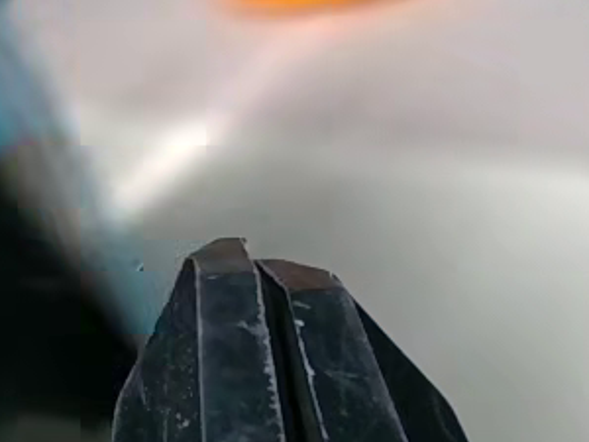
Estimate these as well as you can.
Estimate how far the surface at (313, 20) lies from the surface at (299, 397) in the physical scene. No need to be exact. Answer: 385 millimetres
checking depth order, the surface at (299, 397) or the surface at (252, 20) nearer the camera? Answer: The surface at (299, 397)
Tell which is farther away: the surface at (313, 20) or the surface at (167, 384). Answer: The surface at (313, 20)
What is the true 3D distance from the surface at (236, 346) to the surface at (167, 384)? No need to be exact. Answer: 7 millimetres
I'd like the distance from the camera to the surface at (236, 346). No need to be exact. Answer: 72 millimetres
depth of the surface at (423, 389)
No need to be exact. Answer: 72 millimetres
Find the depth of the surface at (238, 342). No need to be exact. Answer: 73 millimetres
